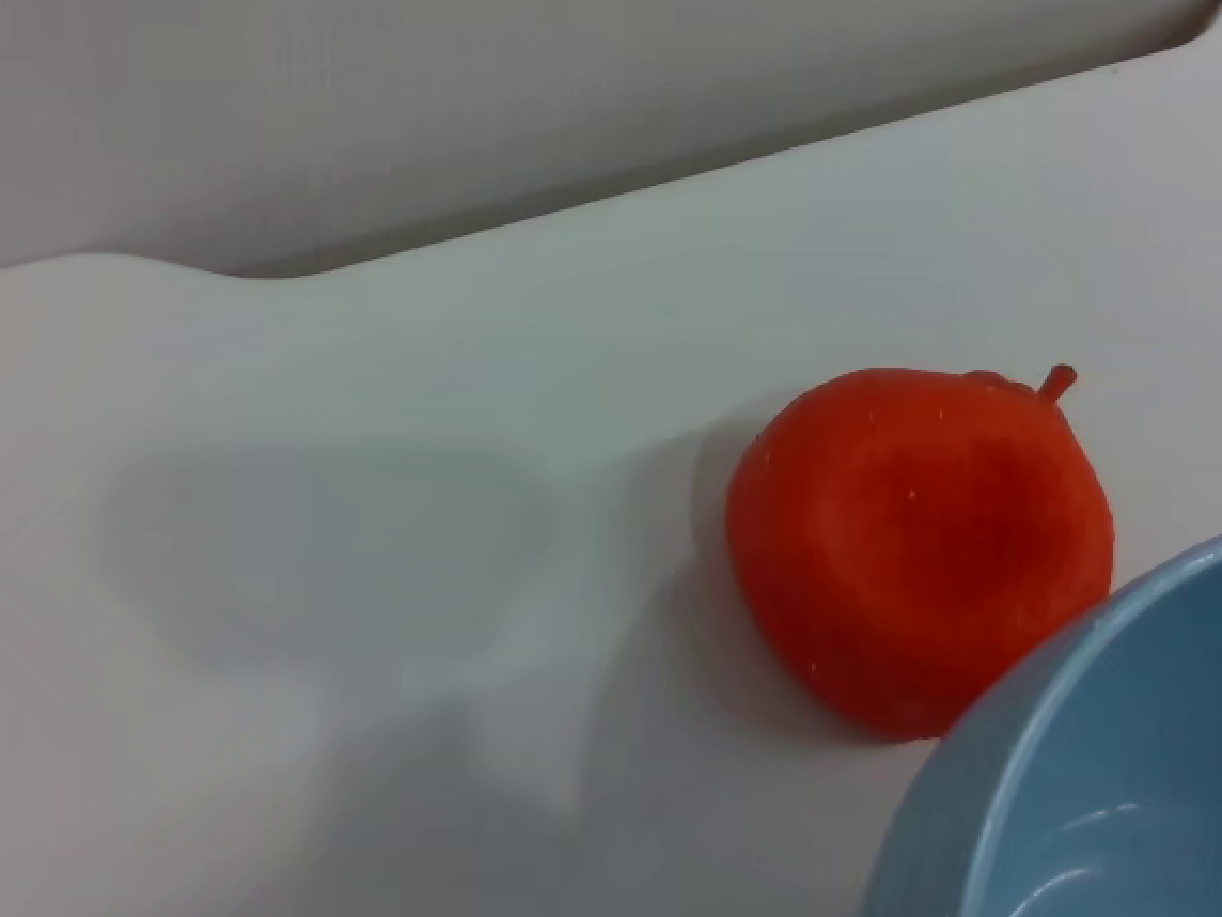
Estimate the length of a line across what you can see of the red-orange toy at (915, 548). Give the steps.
Physical span ≈ 7.7 cm
Edge pixels: (745, 592), (1105, 499)
Span in pixels = sqrt((1105 - 745)^2 + (592 - 499)^2) = 372 px
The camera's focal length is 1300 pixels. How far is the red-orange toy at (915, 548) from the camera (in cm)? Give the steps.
Distance = focal length * physical span / span in pixels = 1300 * 7.7 / 372 = 26.9 cm
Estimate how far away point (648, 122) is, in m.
0.382
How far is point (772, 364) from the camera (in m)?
0.346
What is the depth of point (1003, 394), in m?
0.288
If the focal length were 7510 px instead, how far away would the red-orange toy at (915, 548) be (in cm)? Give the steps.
Distance = focal length * physical span / span in pixels = 7510 * 7.7 / 372 = 155.4 cm
